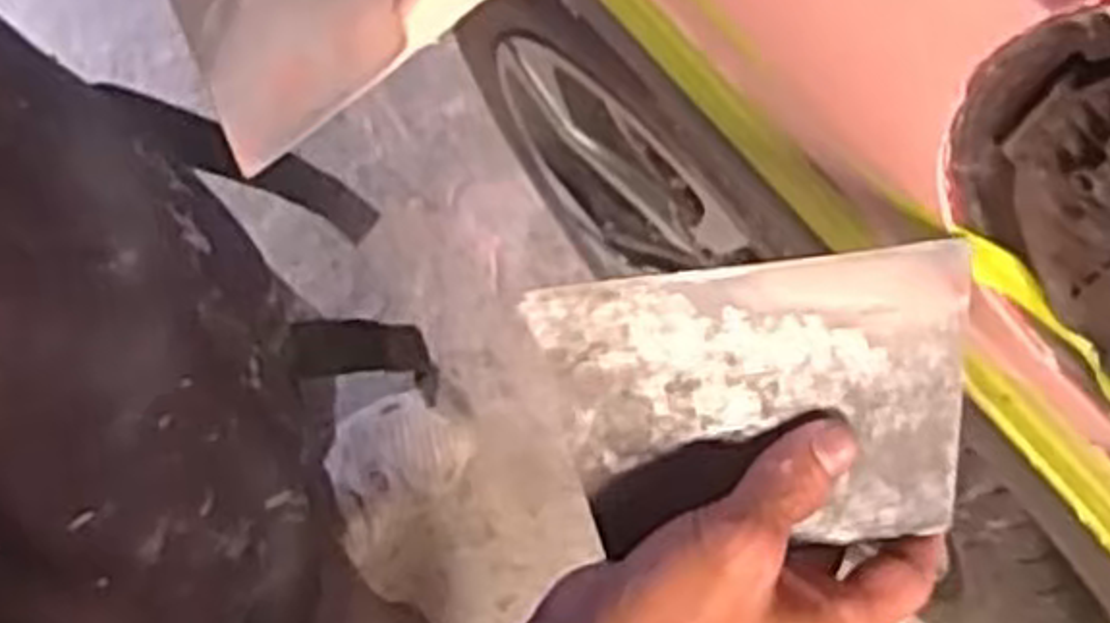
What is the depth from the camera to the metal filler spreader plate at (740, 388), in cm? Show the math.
Opposite edges: (528, 334), (975, 288)
Physical span parallel to the image plane ≈ 14.6 cm
Span in the image = √((975 - 528)² + (334 - 288)²) = 449 px
Focal length ≈ 1360 px
Distance = focal length × physical span / span in the image = 1360 × 14.6 / 449 = 44.2 cm
